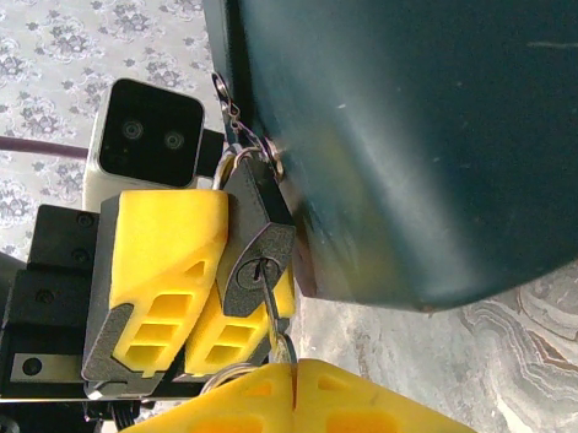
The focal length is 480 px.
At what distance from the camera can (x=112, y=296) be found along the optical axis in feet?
0.41

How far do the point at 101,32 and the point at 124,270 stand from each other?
0.62 m

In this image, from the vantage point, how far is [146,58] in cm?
65.7

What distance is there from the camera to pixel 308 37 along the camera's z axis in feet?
0.20

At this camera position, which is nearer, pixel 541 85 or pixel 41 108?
pixel 541 85

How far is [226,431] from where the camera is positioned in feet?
0.24

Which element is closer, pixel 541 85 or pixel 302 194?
pixel 541 85

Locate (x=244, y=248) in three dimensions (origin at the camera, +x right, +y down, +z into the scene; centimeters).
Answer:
(-1.0, 0.7, 11.3)

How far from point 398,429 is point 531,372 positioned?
0.506 feet

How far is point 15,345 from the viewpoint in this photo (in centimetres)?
16.3

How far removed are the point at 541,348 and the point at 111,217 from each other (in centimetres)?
17.2

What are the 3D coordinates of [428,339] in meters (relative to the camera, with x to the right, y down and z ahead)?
(0.078, 0.069, 0.270)

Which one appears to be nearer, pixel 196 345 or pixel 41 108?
pixel 196 345

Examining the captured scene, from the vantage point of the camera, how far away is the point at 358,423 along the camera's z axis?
0.07 metres

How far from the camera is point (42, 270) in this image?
0.17m

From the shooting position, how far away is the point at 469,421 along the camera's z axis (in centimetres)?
22.1

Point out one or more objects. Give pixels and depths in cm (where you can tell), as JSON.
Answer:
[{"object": "key", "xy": [274, 315]}, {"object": "small black padlock", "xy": [259, 253], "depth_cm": 11.4}]

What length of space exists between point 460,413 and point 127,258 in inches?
7.07
